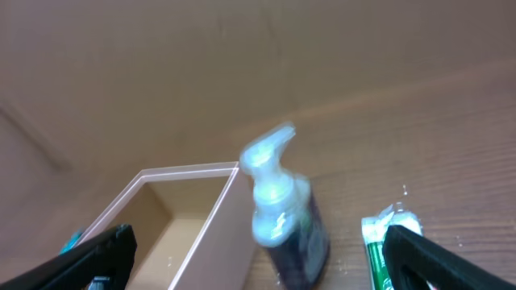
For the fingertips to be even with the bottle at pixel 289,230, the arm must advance 4in.
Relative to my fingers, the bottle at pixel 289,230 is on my right.
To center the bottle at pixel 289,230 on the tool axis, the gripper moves 1in right and 4in down.
